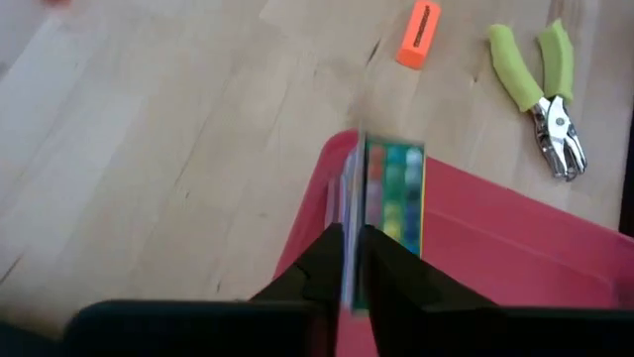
[INFO] horizontal and vertical end effector correction for the small flat green-edged pack at pixel (388,188) (mm): right: 18 / up: 8
[INFO] jaw tips to the small flat green-edged pack at pixel (388,188) forward along the tool axis (mm): 25
